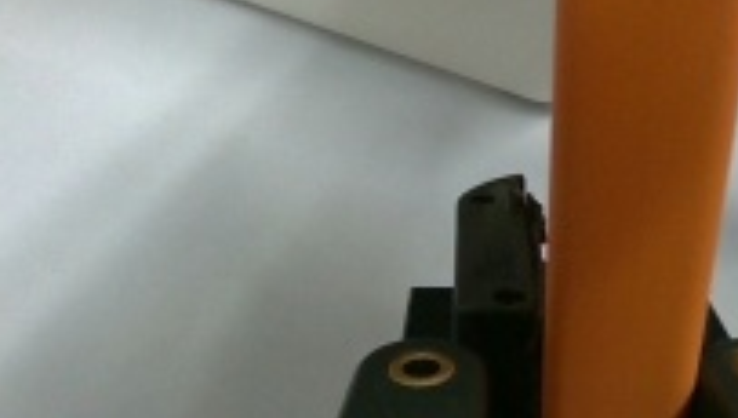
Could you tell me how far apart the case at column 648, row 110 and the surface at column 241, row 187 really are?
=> 0.218 m.
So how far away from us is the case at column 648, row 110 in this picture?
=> 0.058 m.
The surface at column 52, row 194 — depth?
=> 0.256 m.
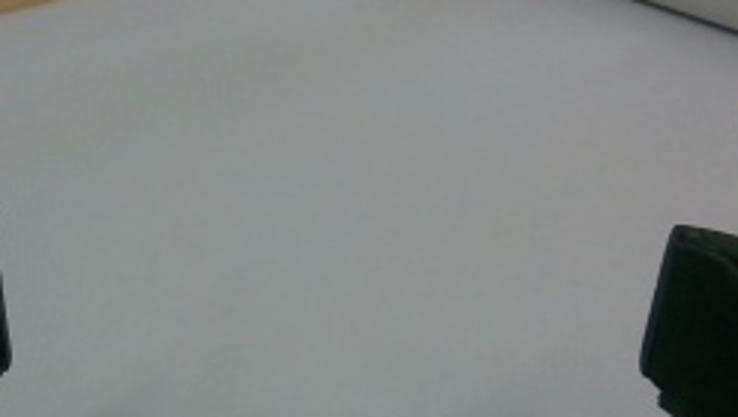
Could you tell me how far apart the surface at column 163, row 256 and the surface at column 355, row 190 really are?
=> 0.079 m.
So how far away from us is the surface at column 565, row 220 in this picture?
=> 0.252 m.
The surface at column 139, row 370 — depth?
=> 0.178 m.
